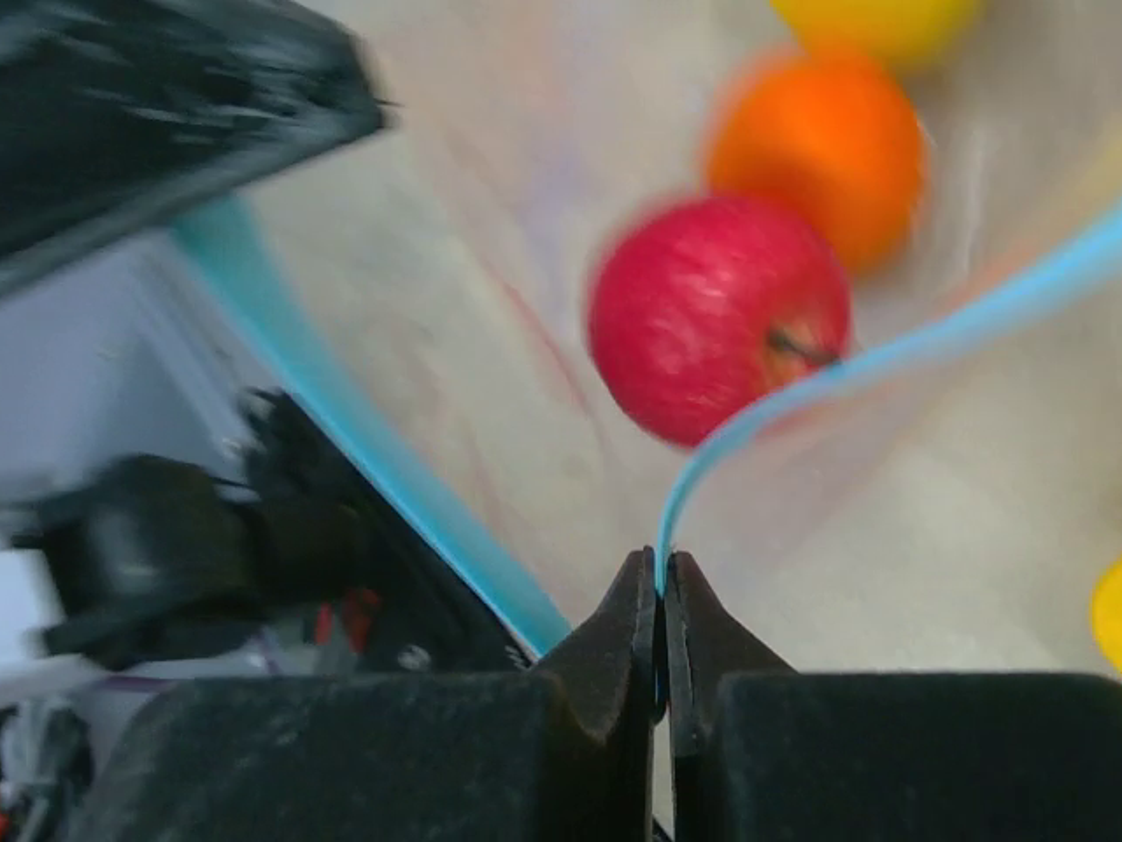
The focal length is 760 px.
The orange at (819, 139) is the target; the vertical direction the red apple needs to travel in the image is up.
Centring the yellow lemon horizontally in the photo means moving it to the left.
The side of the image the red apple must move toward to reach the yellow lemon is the right.
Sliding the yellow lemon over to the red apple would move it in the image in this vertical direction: down.
